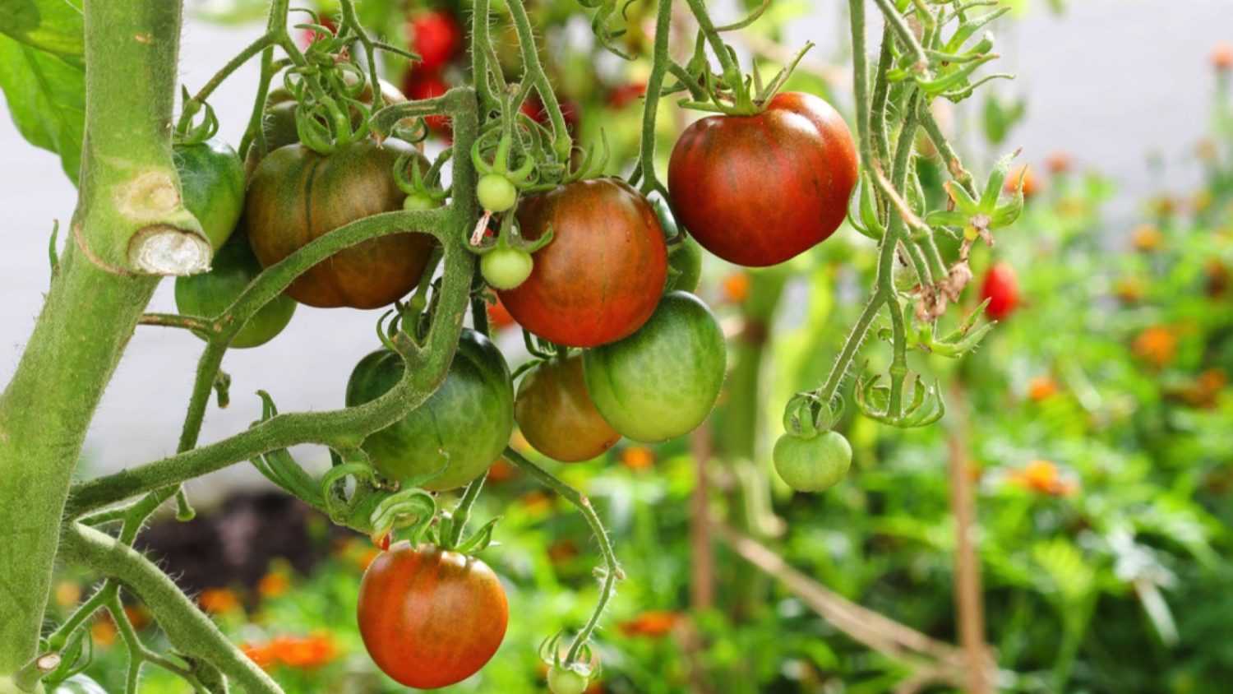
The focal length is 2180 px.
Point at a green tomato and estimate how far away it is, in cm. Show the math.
Location: (441, 417)
Edge pixels: (364, 445), (513, 390)
Span in pixels = sqrt((513 - 364)**2 + (445 - 390)**2) = 159 px
Physical span ~ 4.6 cm
Distance = focal length * physical span / span in pixels = 2180 * 4.6 / 159 = 63.1 cm
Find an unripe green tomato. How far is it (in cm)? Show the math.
Location: (229, 289)
Edge pixels: (204, 273), (281, 330)
Span in pixels = sqrt((281 - 204)**2 + (330 - 273)**2) = 96 px
Physical span ~ 2.9 cm
Distance = focal length * physical span / span in pixels = 2180 * 2.9 / 96 = 65.9 cm
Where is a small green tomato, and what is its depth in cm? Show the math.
Location: (811, 460)
Edge pixels: (774, 462), (851, 457)
Span in pixels = sqrt((851 - 774)**2 + (462 - 457)**2) = 77 px
Physical span ~ 2.2 cm
Distance = focal length * physical span / span in pixels = 2180 * 2.2 / 77 = 62.3 cm
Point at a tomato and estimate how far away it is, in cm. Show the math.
Location: (330, 205)
Edge pixels: (265, 158), (411, 289)
Span in pixels = sqrt((411 - 265)**2 + (289 - 158)**2) = 196 px
Physical span ~ 5.6 cm
Distance = focal length * physical span / span in pixels = 2180 * 5.6 / 196 = 62.3 cm
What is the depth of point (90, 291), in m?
0.560
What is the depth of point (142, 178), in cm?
55.7
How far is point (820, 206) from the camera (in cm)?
63.8
